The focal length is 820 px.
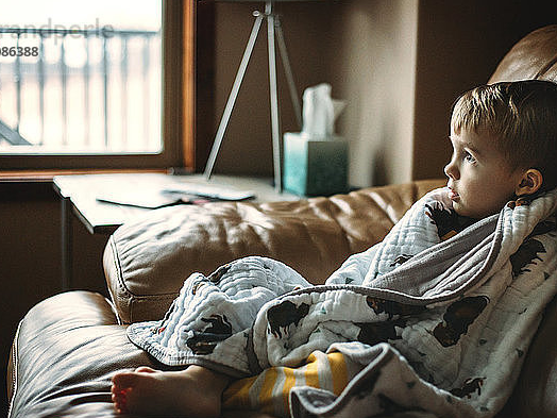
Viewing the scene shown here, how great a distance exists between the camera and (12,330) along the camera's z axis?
2640 millimetres

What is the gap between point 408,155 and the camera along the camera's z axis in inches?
88.0

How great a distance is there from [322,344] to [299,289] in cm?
10

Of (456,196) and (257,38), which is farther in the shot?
(257,38)

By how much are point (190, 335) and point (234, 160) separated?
1.60 meters

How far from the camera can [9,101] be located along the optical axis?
272cm

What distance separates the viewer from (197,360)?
1.21 meters

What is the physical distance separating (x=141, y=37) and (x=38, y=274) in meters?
0.87

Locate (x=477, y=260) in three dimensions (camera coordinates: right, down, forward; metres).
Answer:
(0.30, 0.08, 1.23)

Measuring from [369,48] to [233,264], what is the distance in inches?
49.5

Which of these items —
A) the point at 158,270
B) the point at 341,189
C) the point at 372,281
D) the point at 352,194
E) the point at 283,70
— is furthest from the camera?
the point at 283,70

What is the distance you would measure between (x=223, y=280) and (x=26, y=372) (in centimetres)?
37

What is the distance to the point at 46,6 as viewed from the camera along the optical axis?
8.84 feet

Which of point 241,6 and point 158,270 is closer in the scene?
point 158,270

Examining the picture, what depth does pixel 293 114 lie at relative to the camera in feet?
9.37

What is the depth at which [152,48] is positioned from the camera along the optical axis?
2819mm

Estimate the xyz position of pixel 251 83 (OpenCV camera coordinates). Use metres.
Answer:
(-0.09, -0.42, 2.78)

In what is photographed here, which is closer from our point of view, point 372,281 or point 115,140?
point 372,281

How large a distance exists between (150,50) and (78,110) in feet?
1.05

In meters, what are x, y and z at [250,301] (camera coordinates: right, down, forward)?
(-0.04, 0.15, 1.29)

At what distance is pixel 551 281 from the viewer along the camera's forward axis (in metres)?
1.23

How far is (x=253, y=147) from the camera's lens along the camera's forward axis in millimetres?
2809

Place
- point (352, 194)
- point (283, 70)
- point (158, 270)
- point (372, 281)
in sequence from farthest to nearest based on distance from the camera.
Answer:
point (283, 70), point (352, 194), point (158, 270), point (372, 281)
